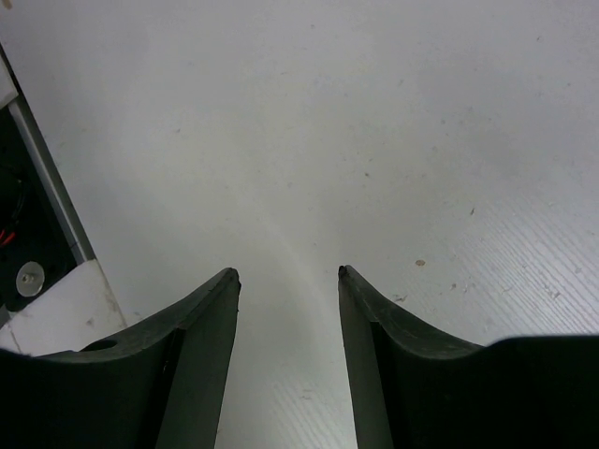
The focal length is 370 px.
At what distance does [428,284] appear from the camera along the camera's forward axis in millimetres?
233

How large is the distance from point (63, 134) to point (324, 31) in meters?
0.255

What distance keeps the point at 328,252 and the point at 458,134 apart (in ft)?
0.386

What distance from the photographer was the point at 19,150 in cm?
33.4

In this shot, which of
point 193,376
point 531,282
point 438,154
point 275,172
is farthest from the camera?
point 275,172

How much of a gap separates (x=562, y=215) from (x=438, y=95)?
0.364 ft

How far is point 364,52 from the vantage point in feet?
0.911

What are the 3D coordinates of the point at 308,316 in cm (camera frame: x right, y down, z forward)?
(0.5, 6.0, 24.9)

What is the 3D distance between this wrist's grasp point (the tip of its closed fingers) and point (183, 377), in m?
0.073

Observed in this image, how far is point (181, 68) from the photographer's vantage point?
32.1cm

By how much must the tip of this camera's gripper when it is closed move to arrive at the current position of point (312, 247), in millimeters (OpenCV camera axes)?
(13, -5, 109)

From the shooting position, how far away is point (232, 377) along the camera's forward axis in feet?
0.833

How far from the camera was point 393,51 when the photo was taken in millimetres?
272

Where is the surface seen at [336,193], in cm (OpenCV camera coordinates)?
(2.5, -2.4, 26.1)

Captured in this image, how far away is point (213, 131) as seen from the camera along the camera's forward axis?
0.980ft

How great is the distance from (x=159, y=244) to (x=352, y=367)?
0.727ft

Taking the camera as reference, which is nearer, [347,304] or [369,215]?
[347,304]

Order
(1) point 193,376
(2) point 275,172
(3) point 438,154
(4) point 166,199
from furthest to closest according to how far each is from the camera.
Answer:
1. (4) point 166,199
2. (2) point 275,172
3. (3) point 438,154
4. (1) point 193,376

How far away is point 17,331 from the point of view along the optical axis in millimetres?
308

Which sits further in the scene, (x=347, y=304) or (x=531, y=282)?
(x=531, y=282)

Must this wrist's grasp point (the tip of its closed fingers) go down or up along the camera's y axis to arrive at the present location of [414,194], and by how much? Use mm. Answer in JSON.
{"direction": "up", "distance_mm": 41}

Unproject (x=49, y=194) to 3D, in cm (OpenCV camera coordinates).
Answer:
(-22.2, -2.9, 32.3)

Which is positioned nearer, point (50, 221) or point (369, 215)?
point (369, 215)

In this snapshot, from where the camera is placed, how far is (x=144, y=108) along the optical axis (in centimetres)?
32.3

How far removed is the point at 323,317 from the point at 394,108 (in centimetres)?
15.5

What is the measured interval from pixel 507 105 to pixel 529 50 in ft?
0.136

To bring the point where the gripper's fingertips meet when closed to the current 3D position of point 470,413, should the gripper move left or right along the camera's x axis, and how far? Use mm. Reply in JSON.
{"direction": "right", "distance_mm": 24}
